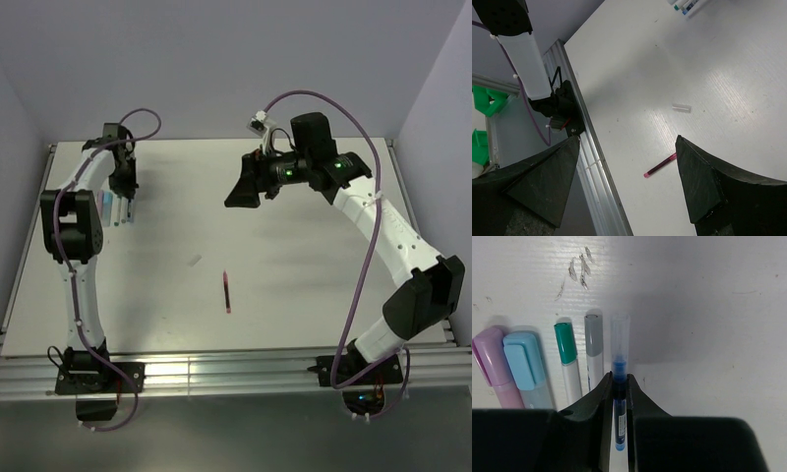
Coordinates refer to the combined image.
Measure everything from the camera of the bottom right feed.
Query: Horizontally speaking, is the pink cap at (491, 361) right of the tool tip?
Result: no
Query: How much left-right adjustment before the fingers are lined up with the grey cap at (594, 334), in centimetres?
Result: 2.2 cm to the left
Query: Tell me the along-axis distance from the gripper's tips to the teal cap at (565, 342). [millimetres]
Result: roughly 20 mm
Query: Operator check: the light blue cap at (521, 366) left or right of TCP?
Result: left
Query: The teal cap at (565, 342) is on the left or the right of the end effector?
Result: left
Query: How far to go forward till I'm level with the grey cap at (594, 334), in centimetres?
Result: roughly 2.8 cm
